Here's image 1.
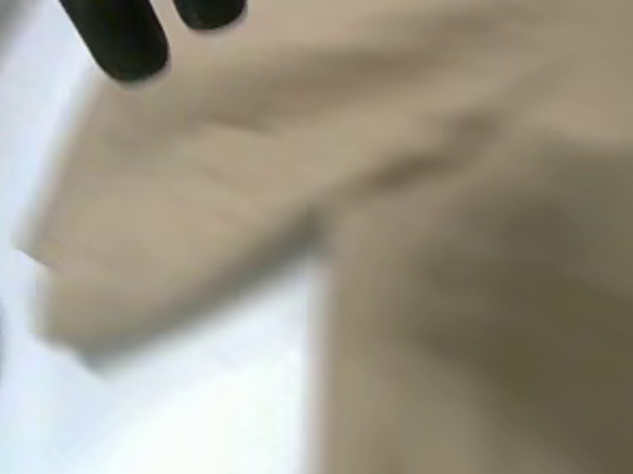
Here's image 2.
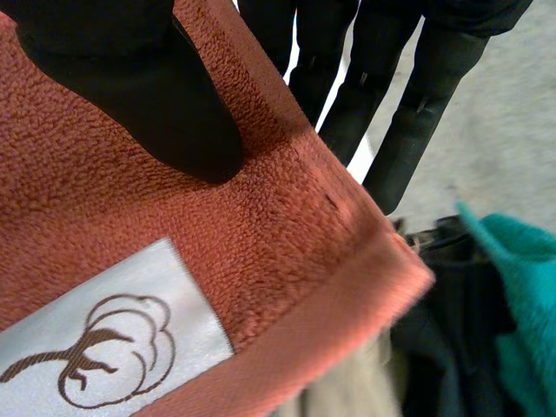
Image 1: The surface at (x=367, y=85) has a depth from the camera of 0.360m.
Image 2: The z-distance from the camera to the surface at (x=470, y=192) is 0.532m.
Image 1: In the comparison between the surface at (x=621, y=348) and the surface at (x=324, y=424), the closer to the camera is the surface at (x=621, y=348).
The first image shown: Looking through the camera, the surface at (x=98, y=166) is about 0.504m away.
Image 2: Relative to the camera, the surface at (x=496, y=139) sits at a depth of 0.499m.
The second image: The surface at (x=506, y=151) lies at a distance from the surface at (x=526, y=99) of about 0.074m.
